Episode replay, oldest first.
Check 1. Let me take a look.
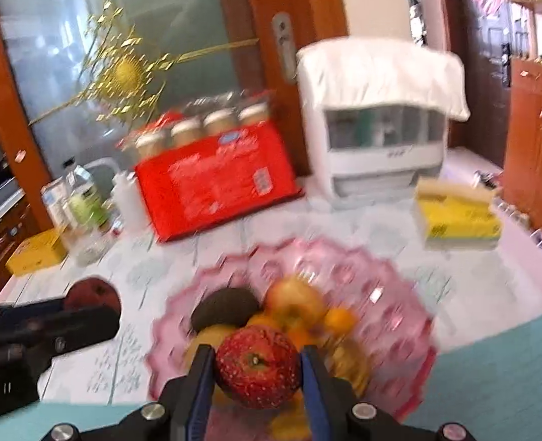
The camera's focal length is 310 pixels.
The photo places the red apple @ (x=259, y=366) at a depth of 95 mm.
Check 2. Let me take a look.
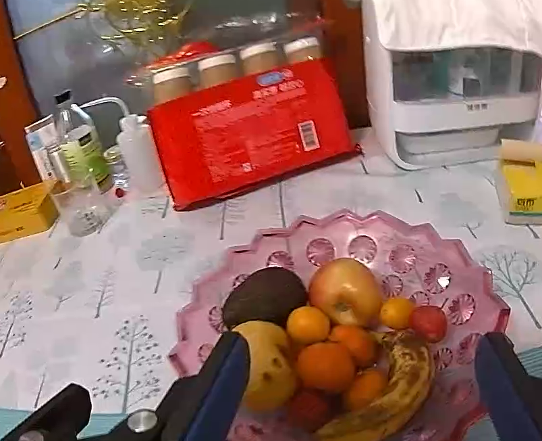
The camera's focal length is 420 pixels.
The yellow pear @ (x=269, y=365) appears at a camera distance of 285 mm.
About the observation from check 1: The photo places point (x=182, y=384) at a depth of 84 mm.
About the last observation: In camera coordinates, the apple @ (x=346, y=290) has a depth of 343 mm.
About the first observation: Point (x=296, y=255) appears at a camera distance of 378 mm.
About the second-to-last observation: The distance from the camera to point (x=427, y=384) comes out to 252 mm.
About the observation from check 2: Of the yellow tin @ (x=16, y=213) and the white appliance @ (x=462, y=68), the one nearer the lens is the white appliance.
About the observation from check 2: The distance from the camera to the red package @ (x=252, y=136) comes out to 578 mm.
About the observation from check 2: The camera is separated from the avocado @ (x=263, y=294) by 349 mm.
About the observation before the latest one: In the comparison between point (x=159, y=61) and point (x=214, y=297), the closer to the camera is point (x=214, y=297).
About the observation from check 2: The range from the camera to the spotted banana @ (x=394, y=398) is 262 mm.
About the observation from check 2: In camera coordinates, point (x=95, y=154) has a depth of 691 mm.
